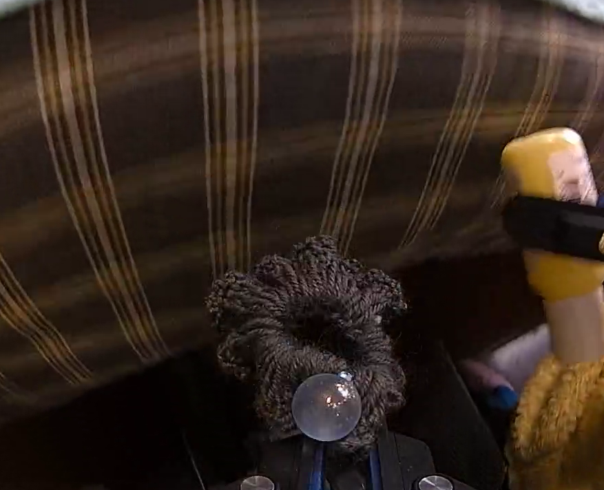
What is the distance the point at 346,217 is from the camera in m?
0.153

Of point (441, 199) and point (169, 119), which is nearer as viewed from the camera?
point (169, 119)

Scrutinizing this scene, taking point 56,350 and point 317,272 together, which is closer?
point 317,272

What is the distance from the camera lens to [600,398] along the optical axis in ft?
0.788

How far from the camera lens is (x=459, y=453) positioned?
0.925 ft

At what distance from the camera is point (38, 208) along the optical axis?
0.319ft

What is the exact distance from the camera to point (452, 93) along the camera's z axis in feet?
0.415

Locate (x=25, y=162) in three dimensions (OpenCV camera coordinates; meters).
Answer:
(-0.069, -0.022, 0.088)

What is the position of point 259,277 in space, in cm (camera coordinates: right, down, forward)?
(-1.1, 0.8, 11.1)

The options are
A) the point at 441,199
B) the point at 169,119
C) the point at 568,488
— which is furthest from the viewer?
the point at 568,488

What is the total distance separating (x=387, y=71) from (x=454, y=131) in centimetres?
3.9

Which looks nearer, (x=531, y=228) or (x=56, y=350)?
(x=531, y=228)

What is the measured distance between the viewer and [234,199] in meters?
0.126

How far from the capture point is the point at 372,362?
101 millimetres

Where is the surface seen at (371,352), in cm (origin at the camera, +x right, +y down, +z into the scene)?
(1.7, 2.7, 10.4)

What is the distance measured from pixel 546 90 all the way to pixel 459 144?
4.6 cm

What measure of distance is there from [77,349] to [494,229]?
8.02 inches

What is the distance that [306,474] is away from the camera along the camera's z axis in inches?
3.07

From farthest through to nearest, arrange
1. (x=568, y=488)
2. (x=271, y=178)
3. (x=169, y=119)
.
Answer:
1. (x=568, y=488)
2. (x=271, y=178)
3. (x=169, y=119)

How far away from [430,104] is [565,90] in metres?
0.072

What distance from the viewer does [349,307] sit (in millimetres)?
107

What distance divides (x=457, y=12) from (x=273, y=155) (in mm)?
71

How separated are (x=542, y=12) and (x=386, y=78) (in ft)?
0.234
